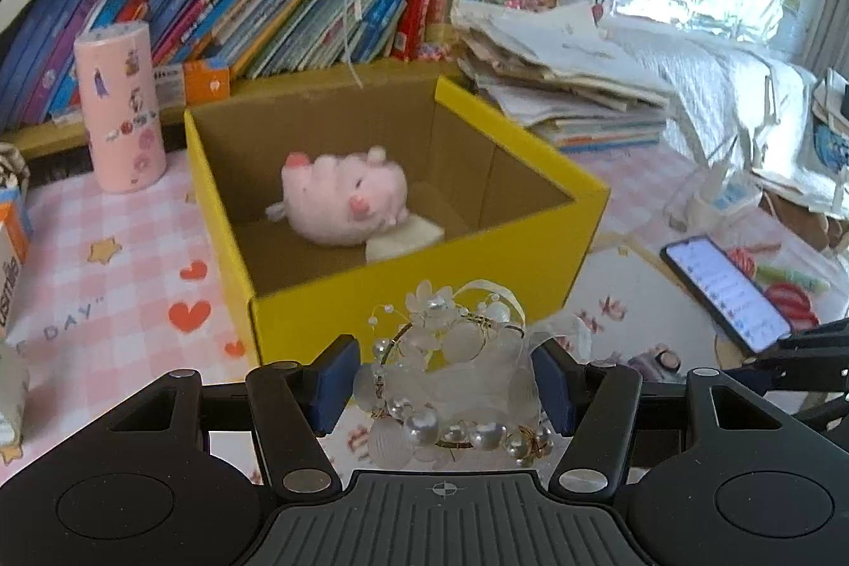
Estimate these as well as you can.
Q1. If this were one lens of a stereo pair, which would show the larger disparity between left and right images: the pearl headpiece at (455, 384) or the pink plush at (345, 198)?
(1) the pink plush (2) the pearl headpiece
A1. 2

Q2. If a photographer sorted just the pearl headpiece at (455, 384) and the pink plush at (345, 198) into near and far layers, would the pearl headpiece at (455, 384) go in the foreground or the background?
(1) the background (2) the foreground
A2. 2

Q3. If the phone at (723, 293) were shoved straight away from the pearl headpiece at (455, 384), which way would it slide in the camera's view, left or right?
(1) left (2) right
A3. 2

